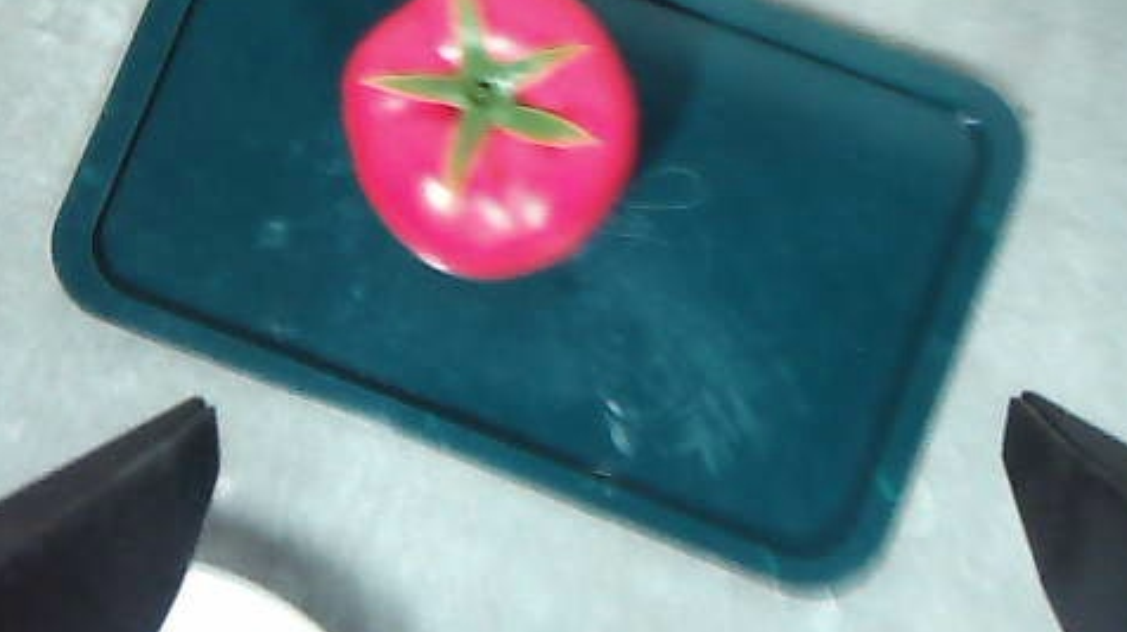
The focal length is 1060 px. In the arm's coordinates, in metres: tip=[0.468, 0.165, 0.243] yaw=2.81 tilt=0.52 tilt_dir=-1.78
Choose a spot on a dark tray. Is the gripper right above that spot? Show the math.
Dark tray: at (720, 379)
Spot straight below the gripper: (653, 369)
Offset right in the picture ≈ 0.020 m
Offset up in the picture ≈ -0.003 m
Picture right, in the arm's axes = (cos(yaw), sin(yaw)) = (cos(2.81), sin(2.81)) = (-0.946, 0.326)
Picture up, in the arm's axes = (-sin(yaw), cos(yaw)) = (-0.326, -0.946)
Move = offset right * picture right + offset up * picture up = 0.020 * (-0.946, 0.326) + (-0.003) * (-0.326, -0.946) = (-0.018, 0.009) m
Target = tip + move = (0.468, 0.165) + (-0.018, 0.009) = (0.450, 0.174) m
Length of the move = sqrt((-0.018)^2 + 0.009^2) = 0.02012 m
Lined up (within 0.02 m)? 0.02012 >= 0.02, so no
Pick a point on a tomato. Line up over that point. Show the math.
Tomato: at (488, 107)
Spot straight below the gripper: (653, 369)
Offset right in the picture ≈ -0.039 m
Offset up in the picture ≈ 0.066 m
Picture right, in the arm's axes = (cos(yaw), sin(yaw)) = (cos(2.81), sin(2.81)) = (-0.946, 0.326)
Picture up, in the arm's axes = (-sin(yaw), cos(yaw)) = (-0.326, -0.946)
Move = offset right * picture right + offset up * picture up = -0.039 * (-0.946, 0.326) + 0.066 * (-0.326, -0.946) = (0.015, -0.075) m
Target = tip + move = (0.468, 0.165) + (0.015, -0.075) = (0.483, 0.090) m
Length of the move = sqrt(0.015^2 + (-0.075)^2) = 0.076 m
Lined up to begin with (within 0.02 m)? 0.076 >= 0.02, so no
